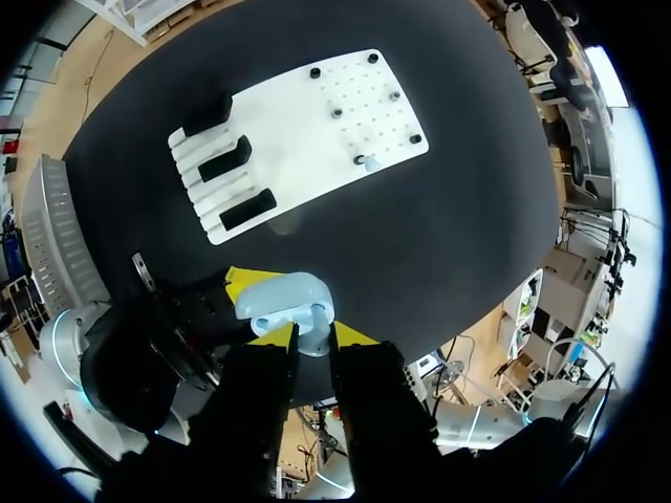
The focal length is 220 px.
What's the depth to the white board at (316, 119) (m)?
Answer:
0.223 m.
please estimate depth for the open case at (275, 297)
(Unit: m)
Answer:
0.101 m.
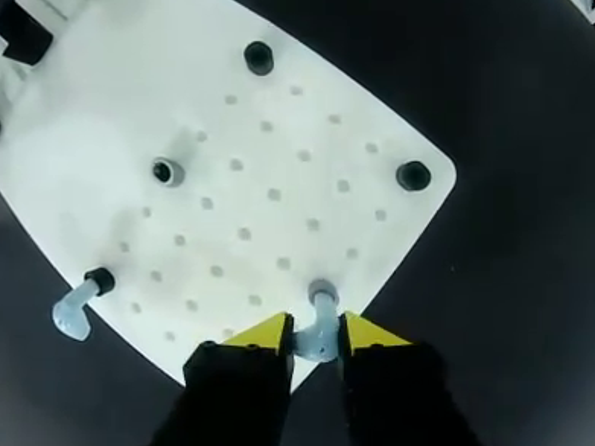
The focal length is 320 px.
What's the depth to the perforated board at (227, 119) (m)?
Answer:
0.126 m.
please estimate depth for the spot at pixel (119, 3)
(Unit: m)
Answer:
0.121 m.
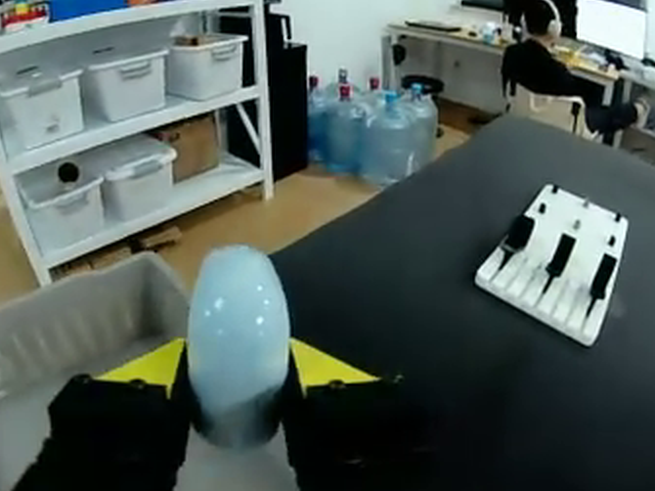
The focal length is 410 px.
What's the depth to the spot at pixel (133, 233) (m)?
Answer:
1.636 m.
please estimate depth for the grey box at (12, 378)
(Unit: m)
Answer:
0.258 m.
